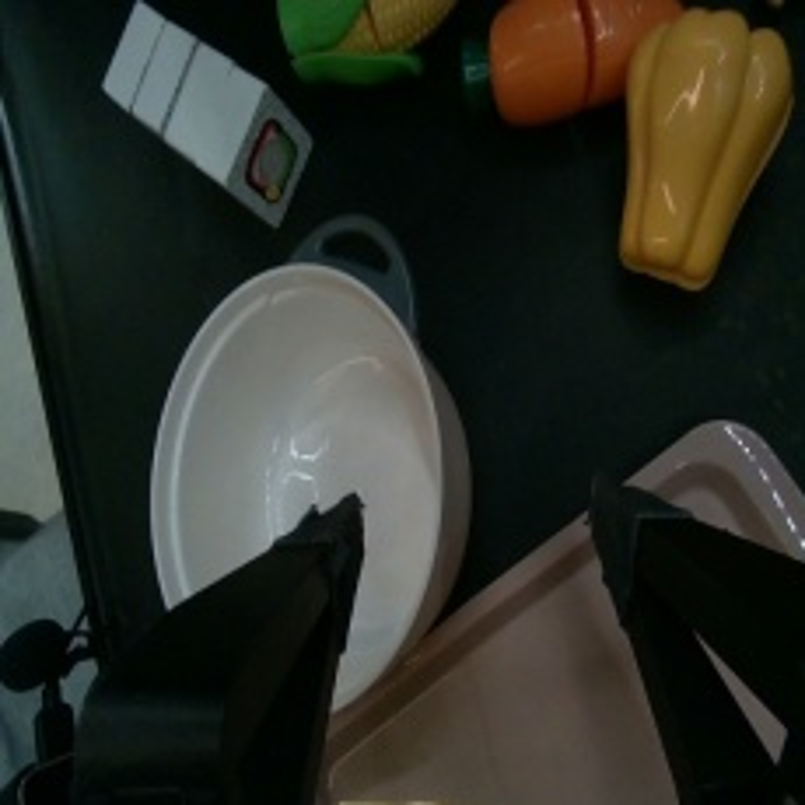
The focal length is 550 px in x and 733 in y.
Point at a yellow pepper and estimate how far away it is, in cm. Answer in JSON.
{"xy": [712, 99], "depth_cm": 16.5}
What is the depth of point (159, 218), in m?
0.280
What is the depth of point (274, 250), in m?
0.256
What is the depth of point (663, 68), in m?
0.172
